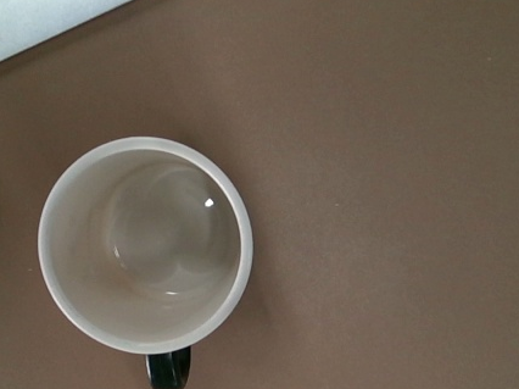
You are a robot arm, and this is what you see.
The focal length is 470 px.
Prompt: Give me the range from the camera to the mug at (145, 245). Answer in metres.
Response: roughly 0.293 m

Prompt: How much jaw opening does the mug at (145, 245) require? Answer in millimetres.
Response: roughly 102 mm

